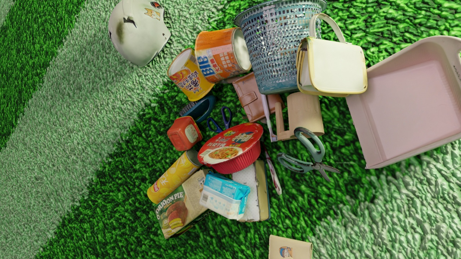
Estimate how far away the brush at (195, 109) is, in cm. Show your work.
Edge pixels: (180, 116), (214, 96)
Actual size across the line of sight: about 12.5 cm
Size in pixels = sqrt((214 - 180)^2 + (116 - 96)^2) = 39 px
Focal length: about 330 px
Depth = focal length * actual size / size in pixels = 330 * 12.5 / 39 = 105.8 cm
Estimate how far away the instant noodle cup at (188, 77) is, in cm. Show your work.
Edge pixels: (175, 57), (206, 94)
Actual size across the line of sight: about 14.6 cm
Size in pixels = sqrt((206 - 175)^2 + (94 - 57)^2) = 48 px
Depth = focal length * actual size / size in pixels = 330 * 14.6 / 48 = 100.4 cm
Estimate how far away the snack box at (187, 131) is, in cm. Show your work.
Edge pixels: (175, 119), (191, 147)
Actual size across the line of sight: about 10.0 cm
Size in pixels = sqrt((191 - 175)^2 + (147 - 119)^2) = 32 px
Depth = focal length * actual size / size in pixels = 330 * 10.0 / 32 = 103.1 cm
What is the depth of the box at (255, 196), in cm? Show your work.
Edge pixels: (256, 160), (265, 220)
Actual size across the line of sight: about 16.6 cm
Size in pixels = sqrt((265 - 256)^2 + (220 - 160)^2) = 61 px
Depth = focal length * actual size / size in pixels = 330 * 16.6 / 61 = 89.8 cm
